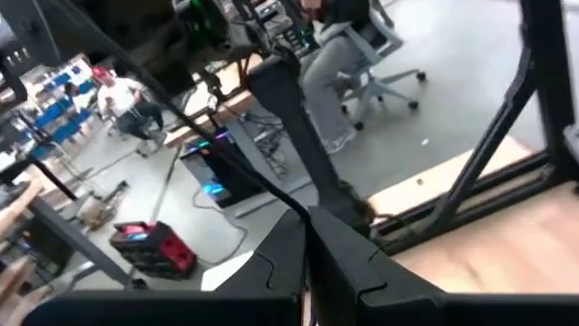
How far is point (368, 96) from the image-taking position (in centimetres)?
267.2

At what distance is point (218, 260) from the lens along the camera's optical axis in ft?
7.153

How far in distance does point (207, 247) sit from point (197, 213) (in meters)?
0.491

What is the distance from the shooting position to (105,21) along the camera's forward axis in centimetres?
15.0

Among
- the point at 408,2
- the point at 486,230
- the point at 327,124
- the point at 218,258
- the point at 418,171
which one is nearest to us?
the point at 486,230

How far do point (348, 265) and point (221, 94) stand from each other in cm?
213.5

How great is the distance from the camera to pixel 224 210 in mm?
2609

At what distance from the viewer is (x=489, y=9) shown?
3072 mm

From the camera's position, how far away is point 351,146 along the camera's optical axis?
2495 mm

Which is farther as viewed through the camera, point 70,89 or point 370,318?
point 70,89

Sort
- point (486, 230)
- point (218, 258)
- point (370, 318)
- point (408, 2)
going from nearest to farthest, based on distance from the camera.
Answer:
1. point (370, 318)
2. point (486, 230)
3. point (218, 258)
4. point (408, 2)

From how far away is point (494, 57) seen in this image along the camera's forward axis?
2.479 meters

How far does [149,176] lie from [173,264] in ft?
7.012

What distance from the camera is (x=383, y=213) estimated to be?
0.727 m

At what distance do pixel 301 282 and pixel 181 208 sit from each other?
311.3cm

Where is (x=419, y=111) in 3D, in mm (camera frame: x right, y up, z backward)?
(870, 349, -2410)

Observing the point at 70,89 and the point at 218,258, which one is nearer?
the point at 218,258

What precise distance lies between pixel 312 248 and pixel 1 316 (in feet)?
7.895

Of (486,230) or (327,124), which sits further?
(327,124)

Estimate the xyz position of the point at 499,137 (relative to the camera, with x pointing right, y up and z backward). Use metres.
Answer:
(0.322, 0.040, -0.555)

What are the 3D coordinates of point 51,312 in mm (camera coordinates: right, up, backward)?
(-24, -15, -34)

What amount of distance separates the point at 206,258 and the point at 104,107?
10.939 ft

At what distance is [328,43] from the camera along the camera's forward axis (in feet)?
7.043
